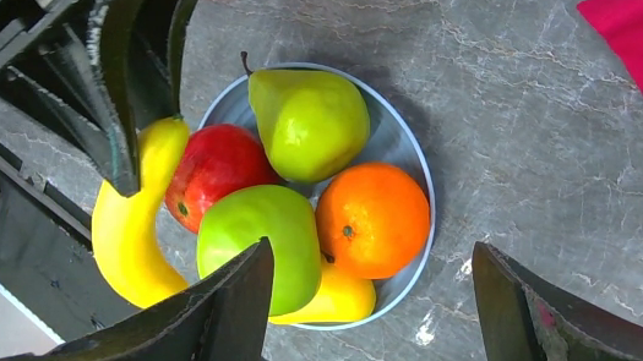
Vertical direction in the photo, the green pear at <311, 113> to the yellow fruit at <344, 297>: down.
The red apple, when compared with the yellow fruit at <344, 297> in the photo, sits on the left.
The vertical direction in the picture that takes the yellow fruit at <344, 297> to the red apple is up.
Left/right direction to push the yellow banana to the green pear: right.
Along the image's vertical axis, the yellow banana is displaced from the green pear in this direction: down.
